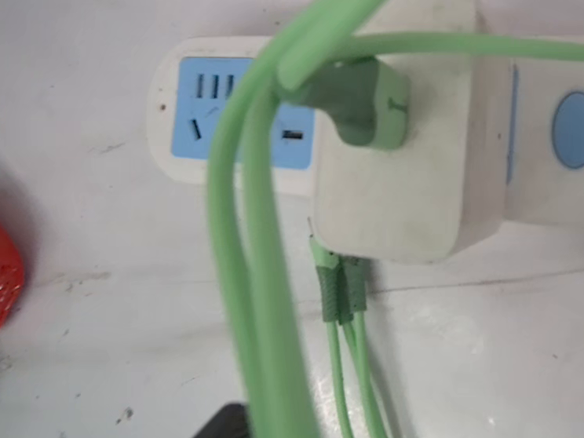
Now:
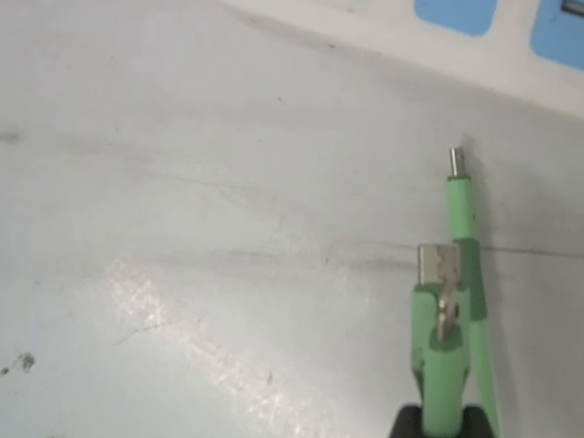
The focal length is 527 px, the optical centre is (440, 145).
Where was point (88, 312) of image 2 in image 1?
[156, 375]
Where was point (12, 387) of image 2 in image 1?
[123, 430]
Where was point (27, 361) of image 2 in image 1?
[129, 412]
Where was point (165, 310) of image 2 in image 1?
[196, 367]
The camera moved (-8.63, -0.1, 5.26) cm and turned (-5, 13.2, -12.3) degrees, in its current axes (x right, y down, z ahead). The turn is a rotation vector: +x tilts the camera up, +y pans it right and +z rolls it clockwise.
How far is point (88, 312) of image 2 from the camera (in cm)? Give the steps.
Match in image 1: (156, 375)
Lens distortion: small, but non-square pixels can throw off triangulation
Depth ≈ 13.4 cm
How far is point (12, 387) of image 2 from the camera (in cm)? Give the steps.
Match in image 1: (123, 430)
Lens distortion: small, but non-square pixels can throw off triangulation
Depth ≈ 13.5 cm
